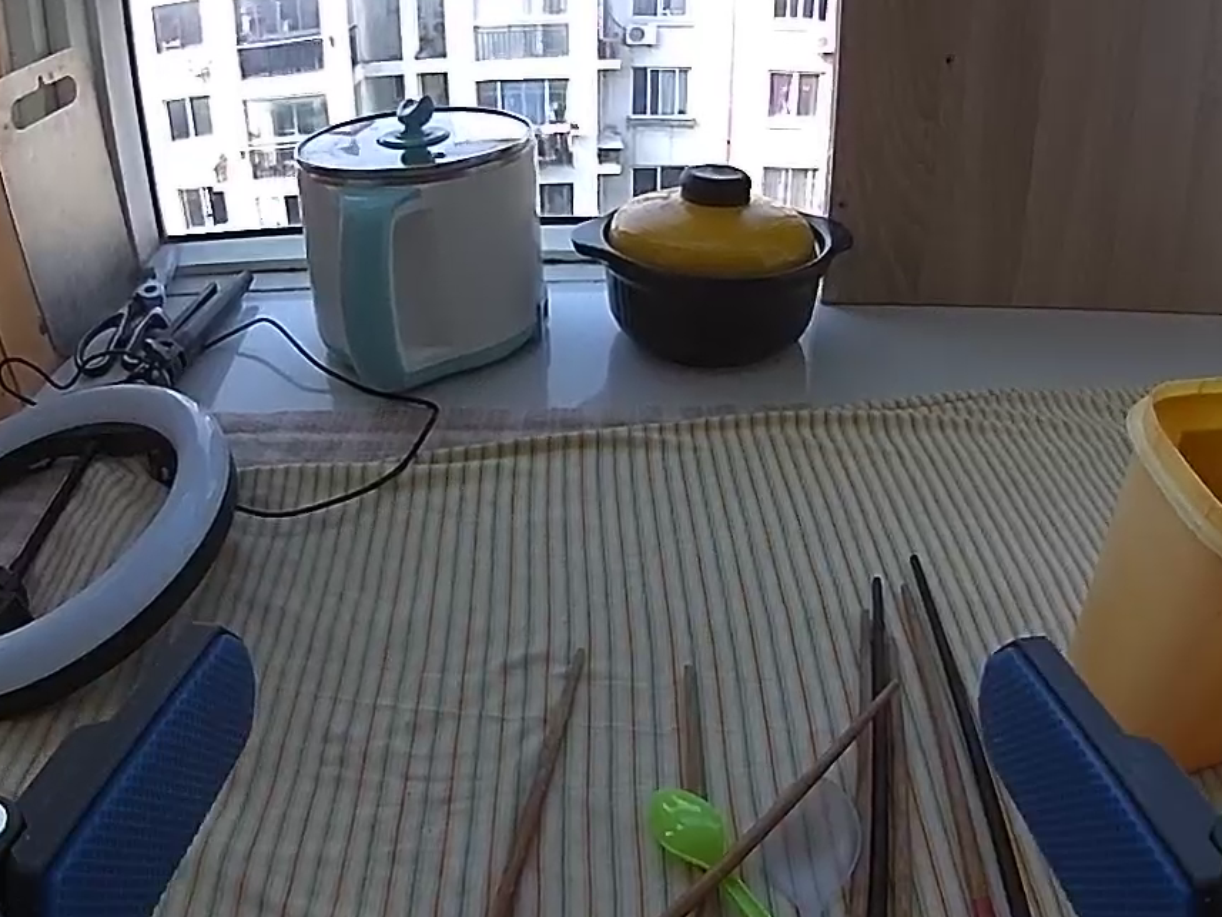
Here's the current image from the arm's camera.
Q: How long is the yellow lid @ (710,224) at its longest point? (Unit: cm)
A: 13.9 cm.
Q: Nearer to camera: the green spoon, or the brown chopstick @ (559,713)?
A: The green spoon.
